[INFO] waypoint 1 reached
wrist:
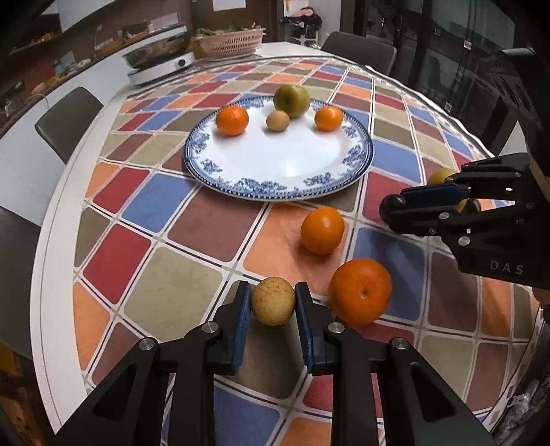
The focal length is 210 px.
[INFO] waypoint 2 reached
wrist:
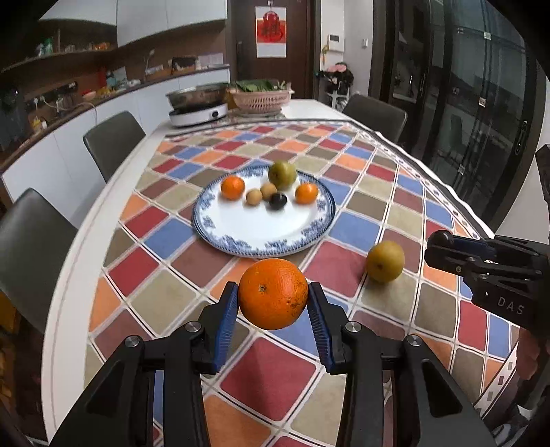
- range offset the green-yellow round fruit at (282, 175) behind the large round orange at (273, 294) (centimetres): 24
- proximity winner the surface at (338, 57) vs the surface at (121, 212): surface at (121, 212)
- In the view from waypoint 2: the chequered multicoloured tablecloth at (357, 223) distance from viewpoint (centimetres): 30
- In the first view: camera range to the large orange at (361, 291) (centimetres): 11
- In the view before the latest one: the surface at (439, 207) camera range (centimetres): 11
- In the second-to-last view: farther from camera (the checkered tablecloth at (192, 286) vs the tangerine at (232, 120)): tangerine
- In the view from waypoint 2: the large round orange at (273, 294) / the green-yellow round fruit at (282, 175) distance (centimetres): 27
